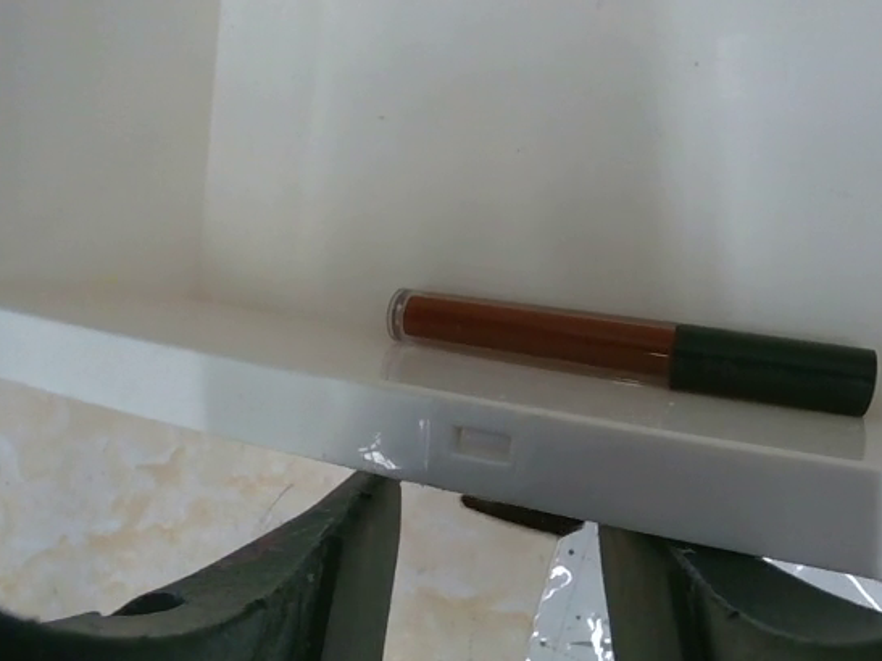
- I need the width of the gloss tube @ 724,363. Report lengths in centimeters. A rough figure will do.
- 1cm
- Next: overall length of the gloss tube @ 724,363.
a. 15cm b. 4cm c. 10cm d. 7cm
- c
